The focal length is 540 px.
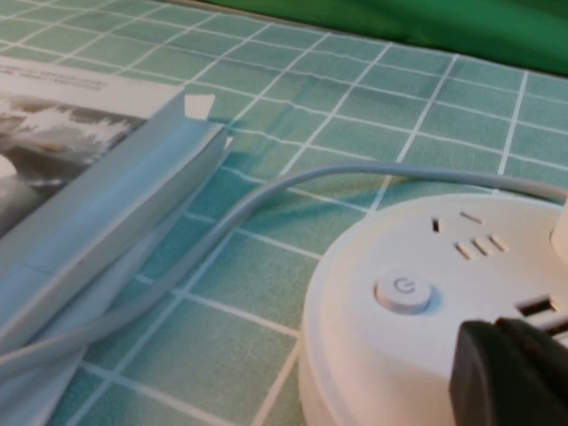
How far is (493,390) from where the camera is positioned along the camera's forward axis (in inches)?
3.57

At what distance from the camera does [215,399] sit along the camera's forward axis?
159mm

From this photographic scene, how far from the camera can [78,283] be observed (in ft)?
0.559

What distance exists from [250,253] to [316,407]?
0.269ft

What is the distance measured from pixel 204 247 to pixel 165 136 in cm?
4.8

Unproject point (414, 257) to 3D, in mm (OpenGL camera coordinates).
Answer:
(40, -13, -164)

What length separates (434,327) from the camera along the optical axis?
0.142 meters

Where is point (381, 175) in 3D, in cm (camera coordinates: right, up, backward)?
(4.6, 1.8, -25.5)

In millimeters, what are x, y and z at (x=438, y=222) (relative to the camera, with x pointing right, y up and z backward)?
(52, -3, -180)

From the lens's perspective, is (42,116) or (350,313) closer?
(350,313)

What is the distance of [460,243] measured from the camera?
16.9 centimetres

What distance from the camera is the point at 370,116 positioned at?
301 millimetres

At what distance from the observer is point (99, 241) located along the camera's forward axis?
0.571 feet

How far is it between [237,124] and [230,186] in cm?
5.9

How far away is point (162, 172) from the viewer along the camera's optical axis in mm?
205

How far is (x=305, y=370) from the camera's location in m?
0.145

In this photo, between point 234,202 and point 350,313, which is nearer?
point 350,313

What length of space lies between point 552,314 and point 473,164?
0.131m

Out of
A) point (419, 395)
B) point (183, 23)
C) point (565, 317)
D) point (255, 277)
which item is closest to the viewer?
point (419, 395)

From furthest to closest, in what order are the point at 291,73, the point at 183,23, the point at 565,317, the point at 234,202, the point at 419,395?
the point at 183,23 > the point at 291,73 > the point at 234,202 > the point at 565,317 > the point at 419,395

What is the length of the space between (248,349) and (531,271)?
3.55 inches

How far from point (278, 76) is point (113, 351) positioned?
0.724 ft

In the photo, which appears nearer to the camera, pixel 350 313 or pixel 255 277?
pixel 350 313
